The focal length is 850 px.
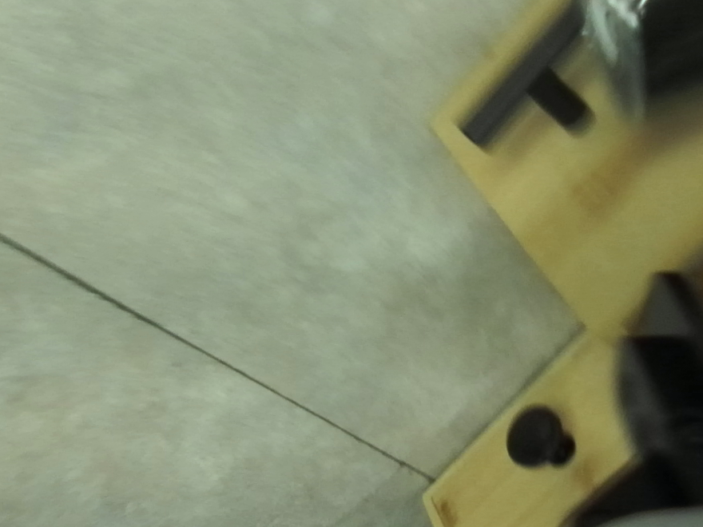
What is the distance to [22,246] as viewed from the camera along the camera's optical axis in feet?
1.067

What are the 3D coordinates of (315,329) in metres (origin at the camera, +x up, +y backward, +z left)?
(-0.030, -0.386, 0.016)

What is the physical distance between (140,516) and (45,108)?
0.213 metres

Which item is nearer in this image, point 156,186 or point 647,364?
point 647,364

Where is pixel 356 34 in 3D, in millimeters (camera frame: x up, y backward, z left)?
(83, -315, -2)

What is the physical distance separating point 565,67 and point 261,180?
0.127 meters

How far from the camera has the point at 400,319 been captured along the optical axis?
0.396 m

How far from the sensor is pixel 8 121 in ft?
0.983

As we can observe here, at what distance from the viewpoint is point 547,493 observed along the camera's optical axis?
403 millimetres

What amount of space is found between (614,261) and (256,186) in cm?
15.6

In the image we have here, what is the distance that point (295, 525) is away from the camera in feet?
1.495

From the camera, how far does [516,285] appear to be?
405 millimetres

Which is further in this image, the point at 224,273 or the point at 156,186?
the point at 224,273

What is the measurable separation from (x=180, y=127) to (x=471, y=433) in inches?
9.21

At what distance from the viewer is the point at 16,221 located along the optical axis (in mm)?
319

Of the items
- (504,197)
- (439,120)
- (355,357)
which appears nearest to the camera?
(504,197)

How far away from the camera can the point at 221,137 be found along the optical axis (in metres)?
0.323

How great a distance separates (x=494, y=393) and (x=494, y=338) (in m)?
0.038

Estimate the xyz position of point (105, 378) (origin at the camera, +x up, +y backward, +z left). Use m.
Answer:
(-0.049, -0.368, 0.104)

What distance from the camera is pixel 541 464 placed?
1.295 feet

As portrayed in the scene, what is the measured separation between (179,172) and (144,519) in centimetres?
19.0

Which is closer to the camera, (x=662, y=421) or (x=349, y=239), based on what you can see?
(x=662, y=421)

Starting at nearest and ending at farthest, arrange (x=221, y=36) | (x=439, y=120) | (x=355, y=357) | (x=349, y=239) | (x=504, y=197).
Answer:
(x=504, y=197)
(x=221, y=36)
(x=439, y=120)
(x=349, y=239)
(x=355, y=357)
